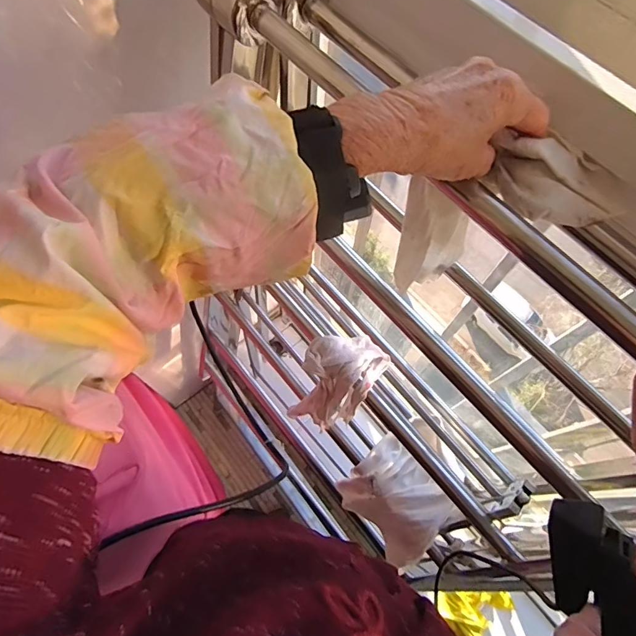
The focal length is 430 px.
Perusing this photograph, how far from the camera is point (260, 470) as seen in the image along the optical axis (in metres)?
1.238

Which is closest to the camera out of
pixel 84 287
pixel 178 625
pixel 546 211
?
pixel 84 287

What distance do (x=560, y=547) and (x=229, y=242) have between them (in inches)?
11.01

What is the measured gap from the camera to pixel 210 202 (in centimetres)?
18.4

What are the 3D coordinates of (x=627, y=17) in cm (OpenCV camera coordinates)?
(18.2, -17.7, 25.1)

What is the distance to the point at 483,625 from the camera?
98.6 centimetres

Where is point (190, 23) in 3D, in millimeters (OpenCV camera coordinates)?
(-138, -320, 464)

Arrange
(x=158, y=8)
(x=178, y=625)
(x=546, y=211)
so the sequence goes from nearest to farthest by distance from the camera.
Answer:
1. (x=178, y=625)
2. (x=546, y=211)
3. (x=158, y=8)

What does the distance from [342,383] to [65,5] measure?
46.2 centimetres

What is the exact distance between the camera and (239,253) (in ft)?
0.673

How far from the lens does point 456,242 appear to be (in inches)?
16.01

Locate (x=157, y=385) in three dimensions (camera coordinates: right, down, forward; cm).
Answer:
(-41.4, 17.2, 110.8)

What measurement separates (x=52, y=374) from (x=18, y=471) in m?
0.034

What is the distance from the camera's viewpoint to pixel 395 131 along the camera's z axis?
0.720 ft

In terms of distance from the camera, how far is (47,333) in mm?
173

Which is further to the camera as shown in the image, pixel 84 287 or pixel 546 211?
pixel 546 211

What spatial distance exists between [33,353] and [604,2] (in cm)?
36.0

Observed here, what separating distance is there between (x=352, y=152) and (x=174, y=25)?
1.223 feet

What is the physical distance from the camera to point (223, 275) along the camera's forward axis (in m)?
0.217

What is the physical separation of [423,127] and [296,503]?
1.159 meters

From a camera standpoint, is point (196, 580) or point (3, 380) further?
point (196, 580)

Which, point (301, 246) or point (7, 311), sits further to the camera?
point (301, 246)

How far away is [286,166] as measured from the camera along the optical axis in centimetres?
19.2
